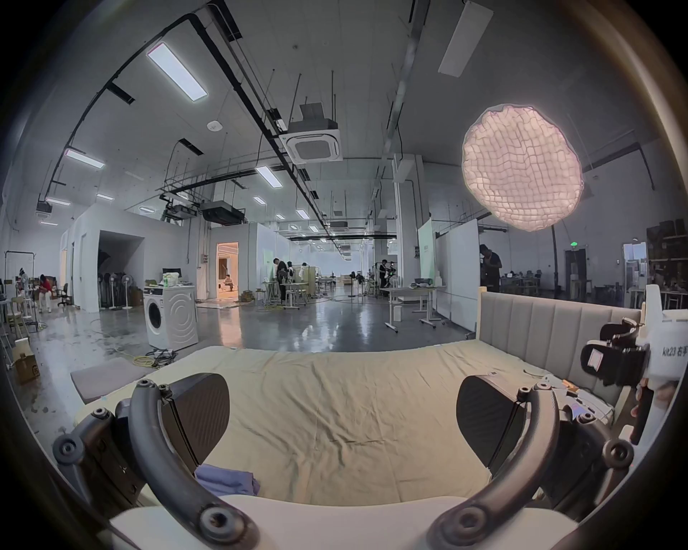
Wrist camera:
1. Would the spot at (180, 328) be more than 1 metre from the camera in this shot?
Yep.
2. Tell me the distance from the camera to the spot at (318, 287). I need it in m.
7.54 metres.
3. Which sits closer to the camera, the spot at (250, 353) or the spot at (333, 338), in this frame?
The spot at (250, 353).
